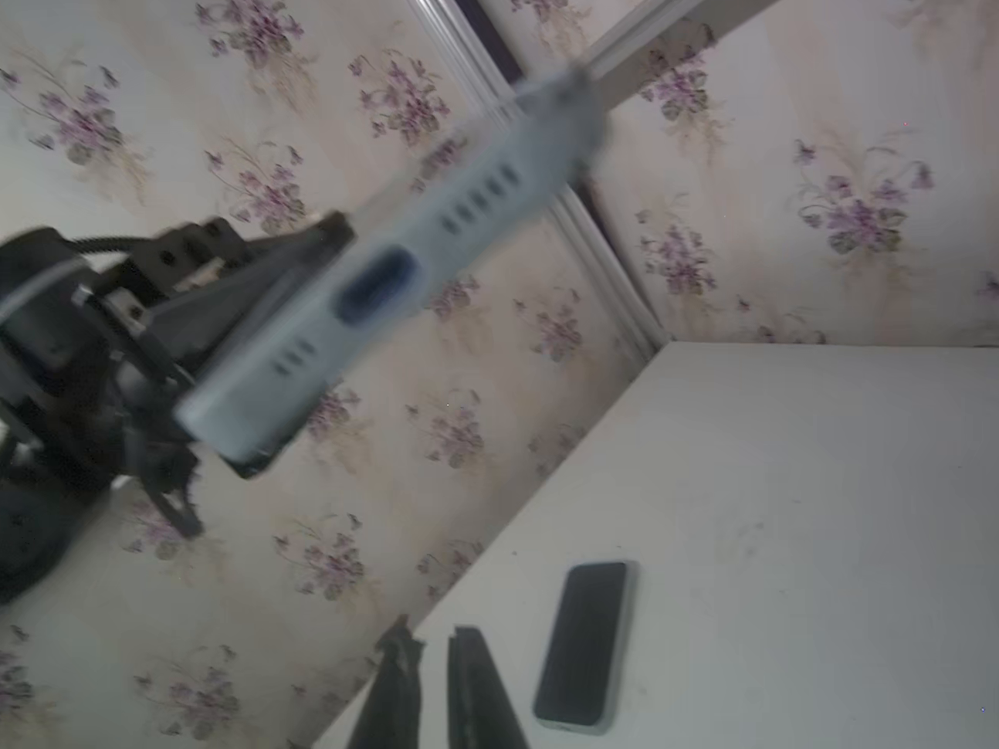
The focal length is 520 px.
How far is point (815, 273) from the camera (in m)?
0.567
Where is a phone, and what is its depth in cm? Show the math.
Location: (584, 655)
Edge pixels: (551, 636), (623, 650)
Size in pixels = √((623 − 551)² + (650 − 636)²) = 73 px
Real size ≈ 6.9 cm
Depth = focal length × real size / size in pixels = 520 × 6.9 / 73 = 49.2 cm
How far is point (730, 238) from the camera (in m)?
0.634
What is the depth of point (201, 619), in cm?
64.1
